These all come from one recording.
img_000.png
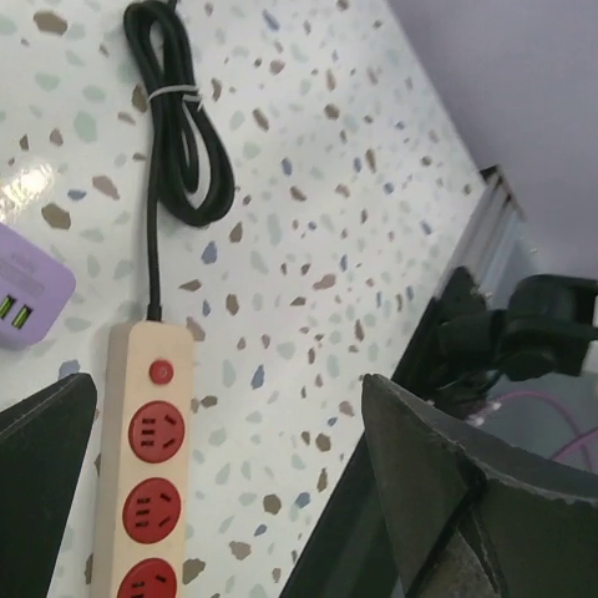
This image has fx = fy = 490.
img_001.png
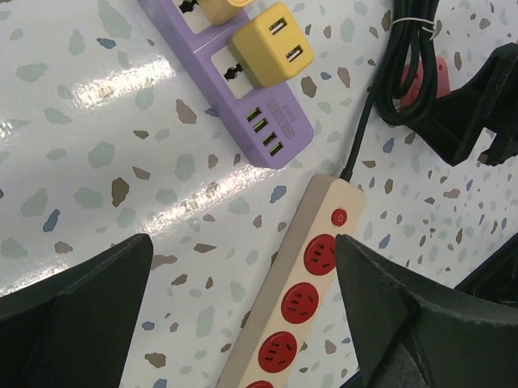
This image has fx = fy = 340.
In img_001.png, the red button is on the right.
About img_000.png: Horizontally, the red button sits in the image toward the left.
